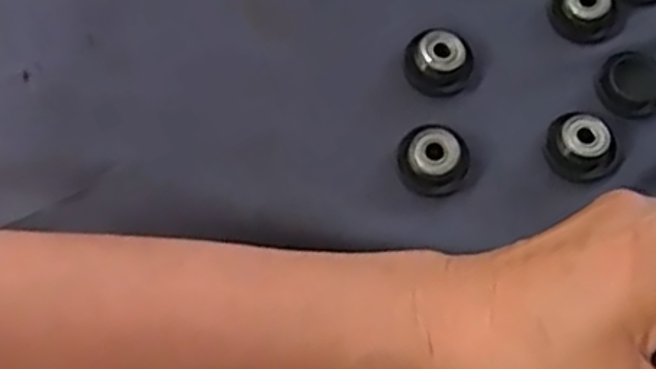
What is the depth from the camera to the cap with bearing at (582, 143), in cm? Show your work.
Edge pixels: (544, 147), (618, 147)
Physical size across the line of sight ~ 3.3 cm
Size in the image = 618 - 544 = 74 px
Focal length ~ 850 px
Depth = focal length * physical size / size in the image = 850 * 3.3 / 74 = 37.9 cm
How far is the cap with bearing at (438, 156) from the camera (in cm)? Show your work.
Edge pixels: (397, 160), (470, 160)
Physical size across the line of sight ~ 3.2 cm
Size in the image = 470 - 397 = 73 px
Depth = focal length * physical size / size in the image = 850 * 3.2 / 73 = 37.3 cm
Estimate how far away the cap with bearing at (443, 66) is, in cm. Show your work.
Edge pixels: (404, 62), (474, 62)
Physical size across the line of sight ~ 3.2 cm
Size in the image = 474 - 404 = 70 px
Depth = focal length * physical size / size in the image = 850 * 3.2 / 70 = 38.9 cm
